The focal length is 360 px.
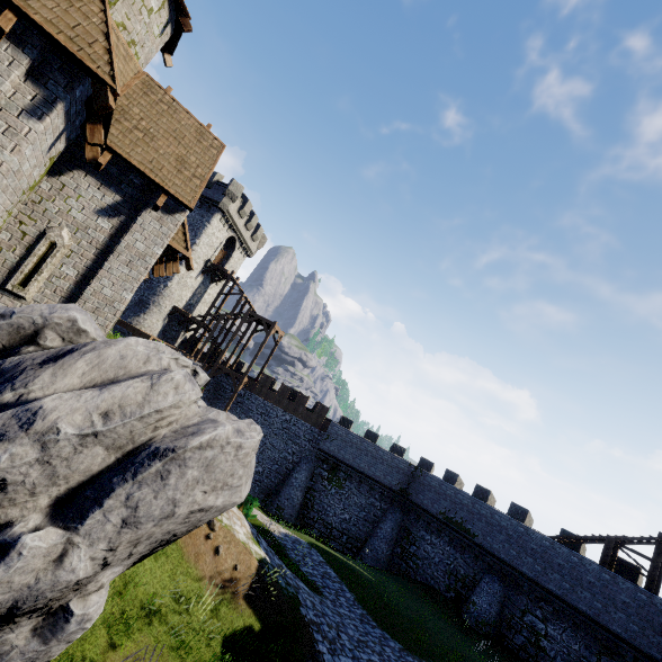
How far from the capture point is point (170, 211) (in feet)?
32.9

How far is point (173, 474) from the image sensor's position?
5512 mm

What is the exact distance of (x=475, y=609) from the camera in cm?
2264

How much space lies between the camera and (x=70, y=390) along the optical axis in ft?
17.5

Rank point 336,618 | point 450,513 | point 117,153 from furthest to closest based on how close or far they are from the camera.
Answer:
point 450,513 → point 336,618 → point 117,153

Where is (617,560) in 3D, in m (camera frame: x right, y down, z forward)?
(17.86, 14.29, 23.28)

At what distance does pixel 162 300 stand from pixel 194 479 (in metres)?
31.1

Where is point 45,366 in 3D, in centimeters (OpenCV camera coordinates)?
(-435, 54, 539)

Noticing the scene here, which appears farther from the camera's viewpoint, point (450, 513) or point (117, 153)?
point (450, 513)

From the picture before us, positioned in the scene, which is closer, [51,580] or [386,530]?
[51,580]

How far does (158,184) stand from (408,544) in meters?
30.1

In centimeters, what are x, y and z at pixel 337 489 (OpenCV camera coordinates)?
(47, 1356, 3131)

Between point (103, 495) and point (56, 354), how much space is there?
7.57 feet

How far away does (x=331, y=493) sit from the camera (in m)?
31.2

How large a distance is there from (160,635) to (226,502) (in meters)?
4.47

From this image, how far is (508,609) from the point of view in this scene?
2265 centimetres

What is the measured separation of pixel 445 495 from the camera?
92.1 ft

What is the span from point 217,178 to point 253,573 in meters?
34.9

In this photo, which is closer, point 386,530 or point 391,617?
point 391,617

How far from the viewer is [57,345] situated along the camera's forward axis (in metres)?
6.00

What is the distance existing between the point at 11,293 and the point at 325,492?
1109 inches

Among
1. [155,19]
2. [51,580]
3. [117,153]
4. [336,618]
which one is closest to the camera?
[51,580]

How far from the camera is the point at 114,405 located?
203 inches
